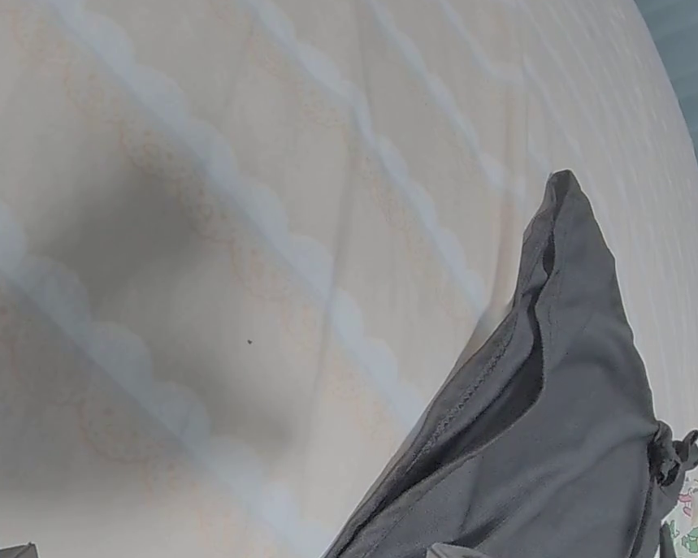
closer one? point <22, 183> / point <375, 196>
Point <22, 183>
Camera distance of point <426, 137>? No need to be exact.
Approximately 0.22 metres
Please estimate how far point <542, 554> lies from point <375, 196>. No need to be exact.
Approximately 0.28 metres
